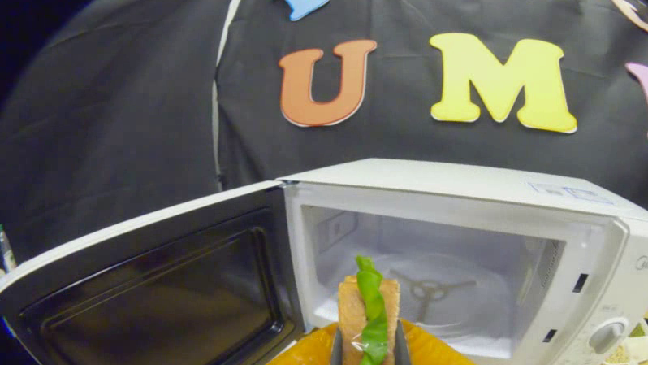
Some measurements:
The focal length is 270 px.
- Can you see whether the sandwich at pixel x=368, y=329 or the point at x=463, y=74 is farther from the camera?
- the point at x=463, y=74
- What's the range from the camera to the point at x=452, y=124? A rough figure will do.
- 525 millimeters
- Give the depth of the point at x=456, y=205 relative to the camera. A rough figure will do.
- 185 millimeters
